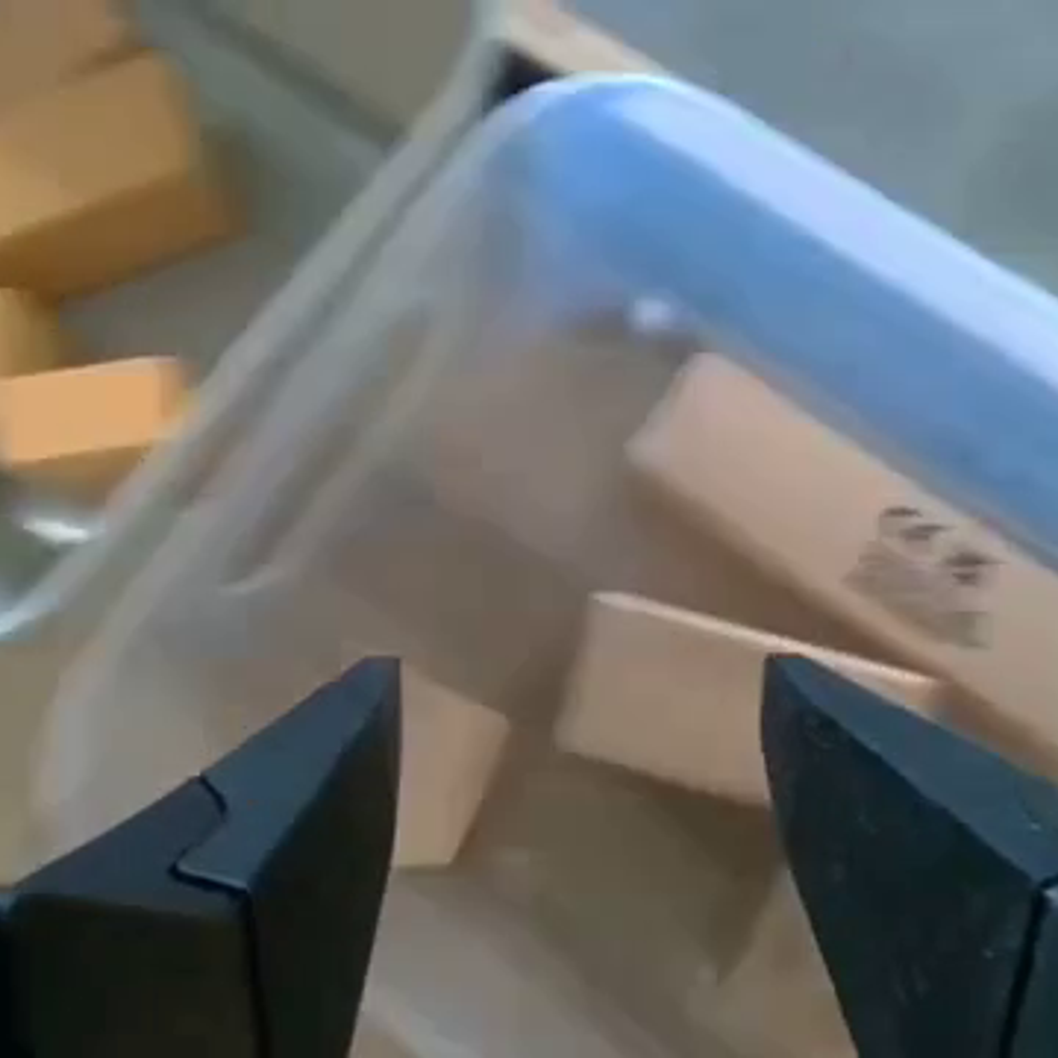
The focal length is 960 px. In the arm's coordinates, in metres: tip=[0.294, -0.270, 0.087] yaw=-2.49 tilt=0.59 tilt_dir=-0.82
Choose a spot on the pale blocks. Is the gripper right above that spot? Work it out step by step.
Pale blocks: at (674, 706)
Where the gripper would land: (583, 716)
Offset right in the picture: about 0.016 m
Offset up in the picture: about 0.001 m
Picture right, in the arm's axes = (cos(yaw), sin(yaw)) = (cos(-2.49), sin(-2.49)) = (-0.795, -0.606)
Picture up, in the arm's axes = (-sin(yaw), cos(yaw)) = (0.606, -0.795)
Move = offset right * picture right + offset up * picture up = 0.016 * (-0.795, -0.606) + 0.001 * (0.606, -0.795) = (-0.012, -0.010) m
Goal = tip + move = (0.294, -0.270) + (-0.012, -0.010) = (0.282, -0.280) m
Distance to move = sqrt((-0.012)^2 + (-0.010)^2) = 0.016 m
Lined up (within 0.02 m)? 0.016 < 0.02, so yes
